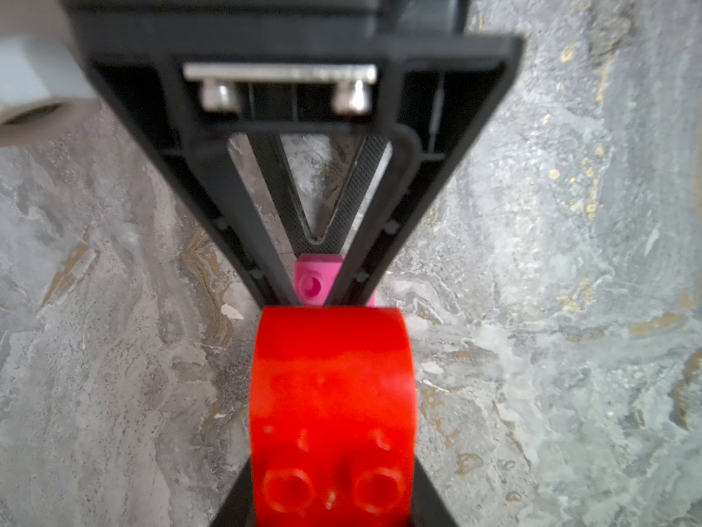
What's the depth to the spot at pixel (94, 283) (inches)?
6.1 inches.
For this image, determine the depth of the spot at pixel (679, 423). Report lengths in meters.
0.162 meters.
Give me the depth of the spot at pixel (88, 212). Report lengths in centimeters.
14.8 centimeters.
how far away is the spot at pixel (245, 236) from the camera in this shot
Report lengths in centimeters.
7.2 centimeters.
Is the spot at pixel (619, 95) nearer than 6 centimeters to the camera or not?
No.
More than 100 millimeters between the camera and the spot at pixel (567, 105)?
Yes.
